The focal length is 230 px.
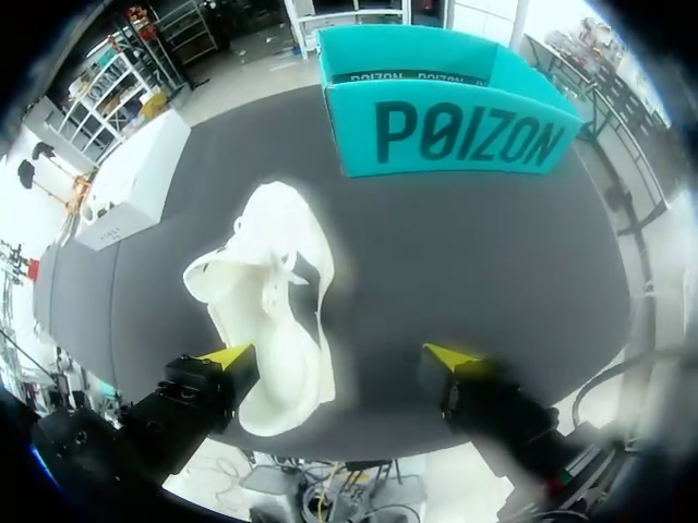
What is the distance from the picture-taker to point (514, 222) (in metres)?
0.269

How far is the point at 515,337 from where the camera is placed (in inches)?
8.99

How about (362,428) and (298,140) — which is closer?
(362,428)

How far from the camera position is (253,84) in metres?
1.805

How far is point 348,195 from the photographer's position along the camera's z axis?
0.314 m

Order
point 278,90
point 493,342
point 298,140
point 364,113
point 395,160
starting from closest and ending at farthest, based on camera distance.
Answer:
1. point 364,113
2. point 493,342
3. point 395,160
4. point 298,140
5. point 278,90

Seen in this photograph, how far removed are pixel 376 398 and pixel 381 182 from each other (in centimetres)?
28.7

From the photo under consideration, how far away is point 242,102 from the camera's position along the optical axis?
1697 mm

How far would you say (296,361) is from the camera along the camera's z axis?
7.29 inches

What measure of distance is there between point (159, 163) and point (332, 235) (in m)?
0.423

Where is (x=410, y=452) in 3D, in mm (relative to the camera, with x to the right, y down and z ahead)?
(88, 240, 209)

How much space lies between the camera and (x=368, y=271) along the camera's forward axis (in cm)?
28.0

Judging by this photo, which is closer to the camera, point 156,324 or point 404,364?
point 404,364

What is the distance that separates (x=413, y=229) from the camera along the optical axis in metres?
0.287

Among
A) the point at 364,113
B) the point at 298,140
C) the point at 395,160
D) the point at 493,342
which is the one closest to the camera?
the point at 364,113

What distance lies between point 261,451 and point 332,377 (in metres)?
0.169

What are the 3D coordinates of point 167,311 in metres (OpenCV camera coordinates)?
(-0.298, 0.081, 0.307)

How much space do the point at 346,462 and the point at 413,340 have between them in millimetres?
189

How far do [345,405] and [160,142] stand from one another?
608 mm

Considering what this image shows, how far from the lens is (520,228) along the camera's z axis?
0.871 ft

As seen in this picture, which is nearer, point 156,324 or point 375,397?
point 375,397

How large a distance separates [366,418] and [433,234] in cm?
24.7

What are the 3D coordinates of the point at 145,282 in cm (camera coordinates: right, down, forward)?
(-38.4, 3.7, 33.1)
